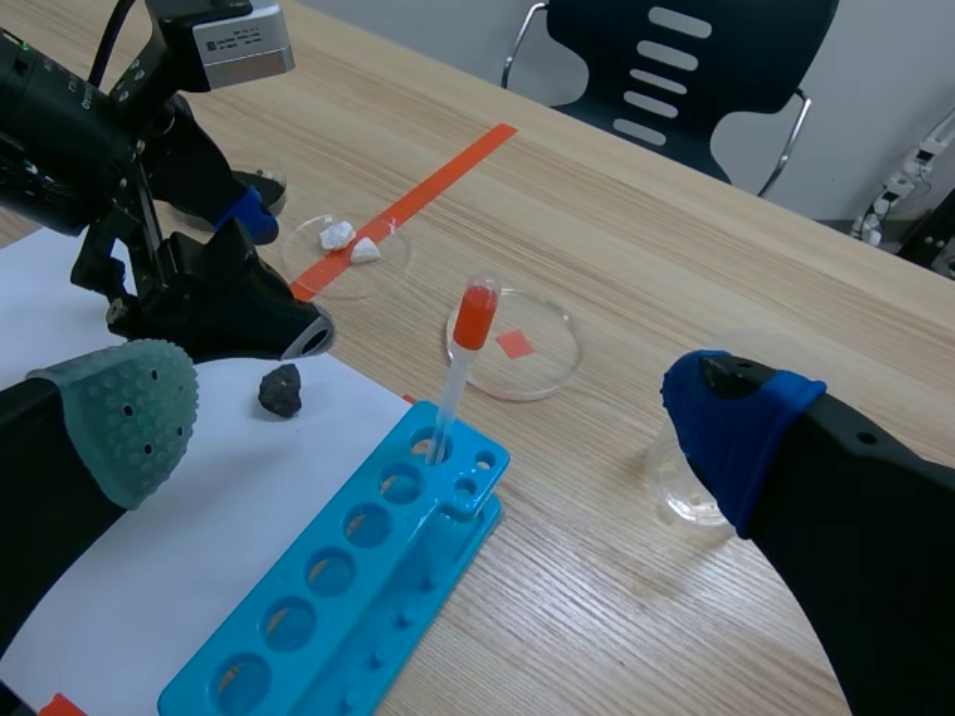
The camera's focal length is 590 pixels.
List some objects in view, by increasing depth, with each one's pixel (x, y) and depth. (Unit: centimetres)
1. plastic pipette: [481, 297], 19.5 cm
2. blue test tube rack: [337, 616], 20.5 cm
3. white paper sheet: [118, 625], 25.7 cm
4. clear petri dish: [675, 484], 32.4 cm
5. black rock: [279, 390], 32.5 cm
6. clear petri dish: [533, 348], 39.2 cm
7. white rock: [364, 249], 41.3 cm
8. white rock: [337, 236], 41.5 cm
9. clear petri dish: [300, 249], 42.0 cm
10. black chair: [664, 73], 106.0 cm

